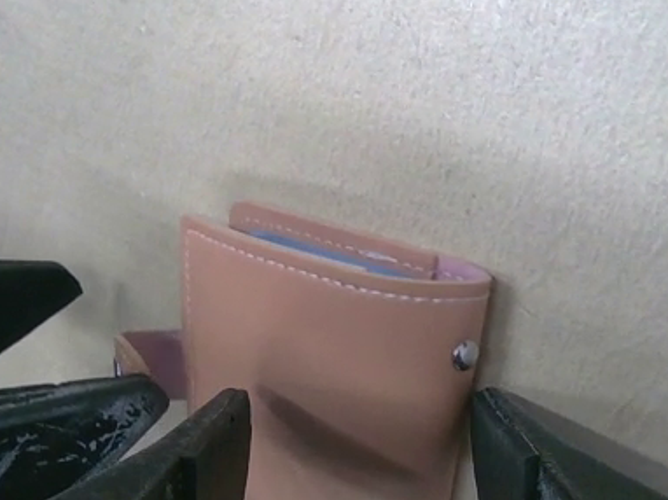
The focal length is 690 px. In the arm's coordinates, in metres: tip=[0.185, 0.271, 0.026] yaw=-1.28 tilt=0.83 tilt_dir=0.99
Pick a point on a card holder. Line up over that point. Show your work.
Card holder: at (352, 357)
Spot straight below the gripper: (361, 403)
Offset right in the picture ≈ 0.000 m
Offset up in the picture ≈ 0.011 m
Picture right, in the arm's axes = (cos(yaw), sin(yaw)) = (cos(-1.28), sin(-1.28)) = (0.287, -0.958)
Picture up, in the arm's axes = (-sin(yaw), cos(yaw)) = (0.958, 0.287)
Move = offset right × picture right + offset up × picture up = 0.000 × (0.287, -0.958) + 0.011 × (0.958, 0.287) = (0.011, 0.003) m
Goal = tip + move = (0.185, 0.271) + (0.011, 0.003) = (0.196, 0.274) m
Distance to move = √(0.011² + 0.003²) = 0.011 m
Lined up before moving (within 0.02 m)? 0.011 < 0.02, so yes
